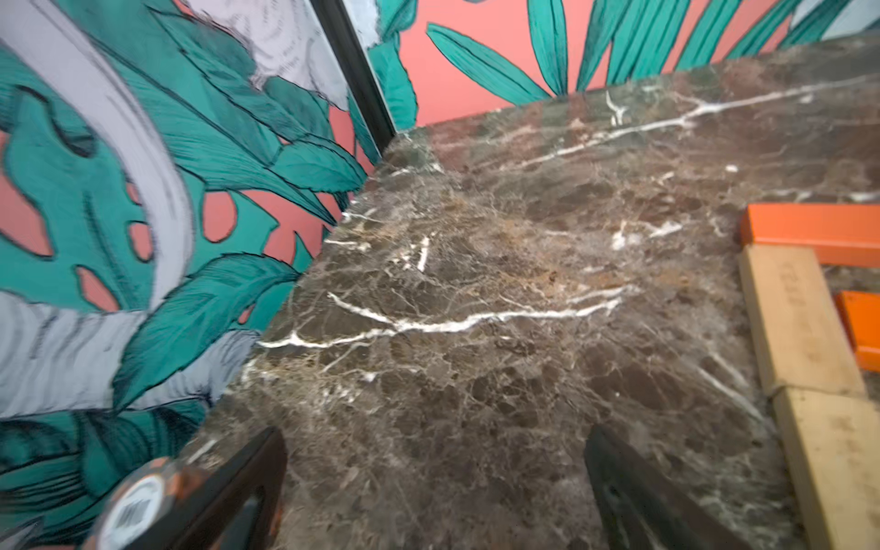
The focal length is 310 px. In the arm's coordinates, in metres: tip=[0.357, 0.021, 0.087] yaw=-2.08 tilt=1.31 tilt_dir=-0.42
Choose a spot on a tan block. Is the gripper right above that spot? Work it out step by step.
Tan block: pixel (799, 299)
Going straight down, the gripper lands at: (483, 503)
Error right in the image ≈ 0.158 m
Error up in the image ≈ 0.058 m
Image right, in the arm's axes = (cos(yaw), sin(yaw)) = (cos(-2.08), sin(-2.08)) = (-0.487, -0.873)
Image up, in the arm's axes = (-sin(yaw), cos(yaw)) = (0.873, -0.487)
Move = error right · image right + error up · image up = 0.158 · (-0.487, -0.873) + 0.058 · (0.873, -0.487) = (-0.026, -0.166) m
Goal = tip + move = (0.357, 0.021) + (-0.026, -0.166) = (0.331, -0.145) m
Distance to move = √((-0.026)² + (-0.166)²) = 0.168 m
Lined up (within 0.02 m)? 0.168 ≥ 0.02, so no
